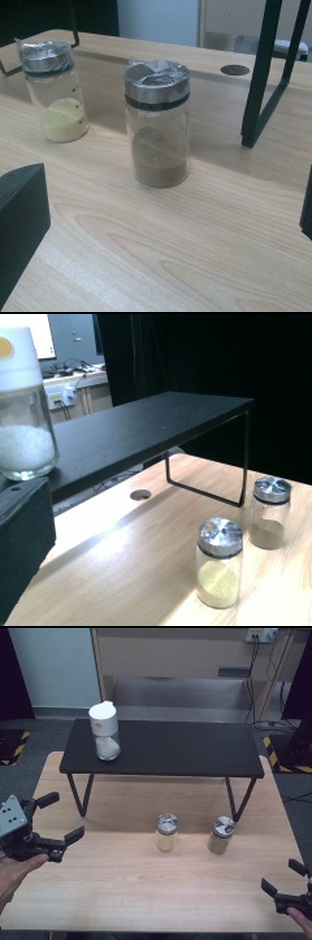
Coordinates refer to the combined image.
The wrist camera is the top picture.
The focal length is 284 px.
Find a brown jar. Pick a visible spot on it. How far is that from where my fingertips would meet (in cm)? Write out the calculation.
Where the fingertips would meet: pixel (171, 173), depth: about 11.2 cm
Brown jar: pixel (158, 124), depth: about 28.1 cm
Ahead = object depth - fingertip depth = 28.1 - 11.2 = 16.9 cm
Right of the fingertips: about 0.0 cm
Down from the fingertips: about -3.9 cm
Total distance = sqrt(ahead^2 + right^2 + down^2) = sqrt(16.9^2 + 0.0^2 + (-3.9)^2) = 17.3 cm
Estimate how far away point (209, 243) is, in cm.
26.6
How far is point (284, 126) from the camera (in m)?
0.415
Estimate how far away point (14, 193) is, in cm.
7.3
